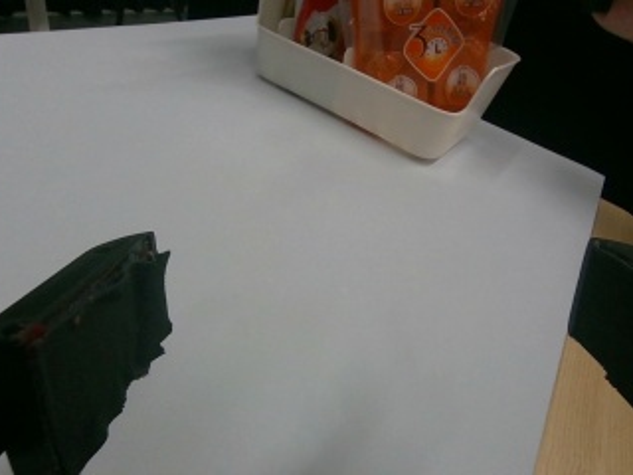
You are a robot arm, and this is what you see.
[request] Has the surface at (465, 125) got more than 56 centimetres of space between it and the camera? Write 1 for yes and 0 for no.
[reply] 0
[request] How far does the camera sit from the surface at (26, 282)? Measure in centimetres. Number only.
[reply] 19.7
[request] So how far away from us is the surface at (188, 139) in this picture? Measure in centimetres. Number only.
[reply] 32.2
